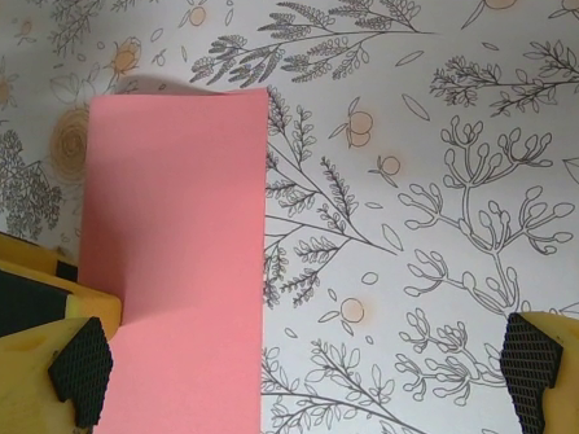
Q1. With respect to the gripper, is the paper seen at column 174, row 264 located on the left or on the right?
A1. left

Q2. Moving forward 200 millimeters along where it's aimed, does the hand stay short of the paper?
A2. No.

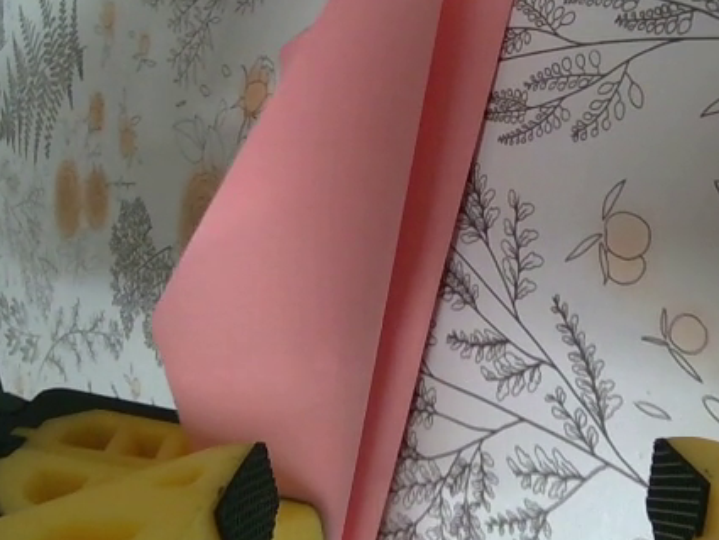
Q3. With respect to the gripper, is the paper plane seen at column 349, row 237 located on the left or on the right?
A3. left

Q4. Moving forward 30 millimeters along where it's aimed, does the hand stay short of the paper plane seen at column 349, row 237?
A4. Yes.

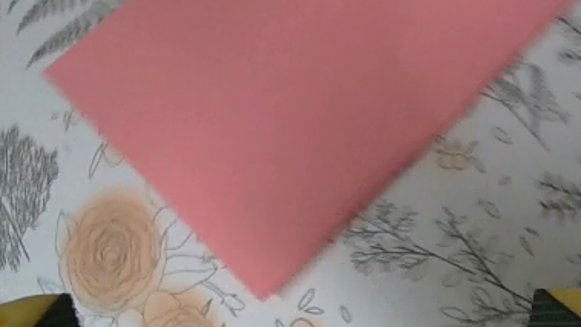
Q5. With respect to the gripper, is the paper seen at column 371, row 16 located on the left or on the right?
A5. right

Q6. Moving forward 210 millimeters along where it's aimed, does the hand stay short of the paper?
A6. No.

